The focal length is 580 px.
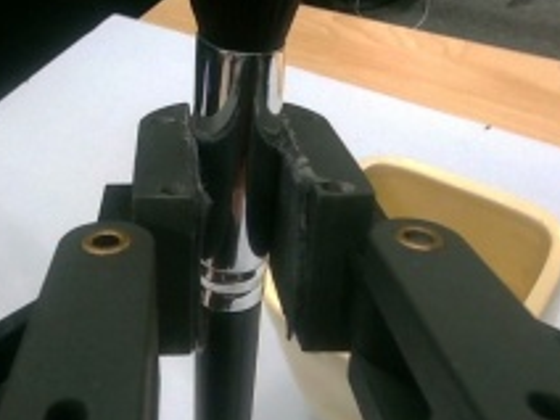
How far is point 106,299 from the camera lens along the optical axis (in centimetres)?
6.1

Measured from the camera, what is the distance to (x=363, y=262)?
0.08m

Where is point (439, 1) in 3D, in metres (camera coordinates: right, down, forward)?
(0.439, -0.586, 1.658)

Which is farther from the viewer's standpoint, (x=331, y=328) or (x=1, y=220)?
(x=1, y=220)

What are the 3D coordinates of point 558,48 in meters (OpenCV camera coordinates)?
(0.646, -0.383, 1.445)

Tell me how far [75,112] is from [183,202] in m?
0.45

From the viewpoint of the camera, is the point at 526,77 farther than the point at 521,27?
No

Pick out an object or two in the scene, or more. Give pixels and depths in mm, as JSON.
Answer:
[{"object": "cup", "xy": [484, 233], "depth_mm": 232}]

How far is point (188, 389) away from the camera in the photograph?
0.31m

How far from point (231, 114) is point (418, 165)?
0.509 feet

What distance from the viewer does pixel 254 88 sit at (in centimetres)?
8.7

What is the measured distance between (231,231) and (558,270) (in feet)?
0.45

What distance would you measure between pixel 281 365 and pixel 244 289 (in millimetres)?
218

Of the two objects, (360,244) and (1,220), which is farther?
(1,220)

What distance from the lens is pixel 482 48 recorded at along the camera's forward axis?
18.57 inches

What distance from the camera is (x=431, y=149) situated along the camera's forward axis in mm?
388

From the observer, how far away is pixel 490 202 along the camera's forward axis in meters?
0.22

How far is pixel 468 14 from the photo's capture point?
5.236 ft
